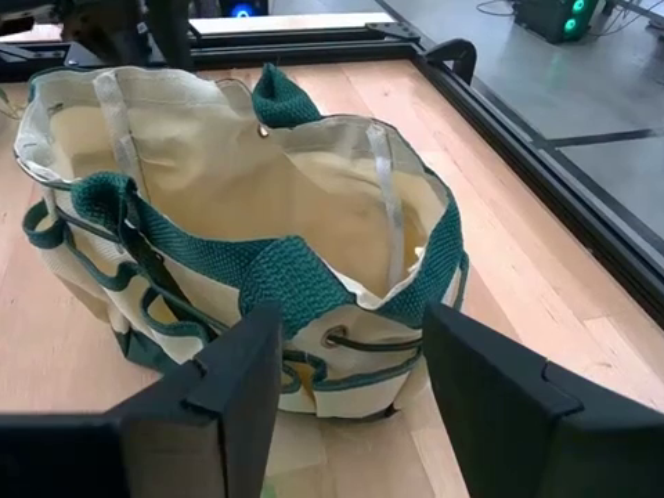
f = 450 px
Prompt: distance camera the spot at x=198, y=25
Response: 641 millimetres

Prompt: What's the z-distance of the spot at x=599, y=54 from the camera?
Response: 2992 millimetres

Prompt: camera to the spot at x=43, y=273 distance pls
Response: 302 millimetres

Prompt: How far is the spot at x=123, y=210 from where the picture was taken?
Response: 141 millimetres

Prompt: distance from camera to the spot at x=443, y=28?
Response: 3193 millimetres

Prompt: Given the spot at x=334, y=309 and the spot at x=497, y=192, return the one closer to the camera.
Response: the spot at x=334, y=309

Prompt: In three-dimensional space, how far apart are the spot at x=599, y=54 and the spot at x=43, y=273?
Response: 3576 millimetres

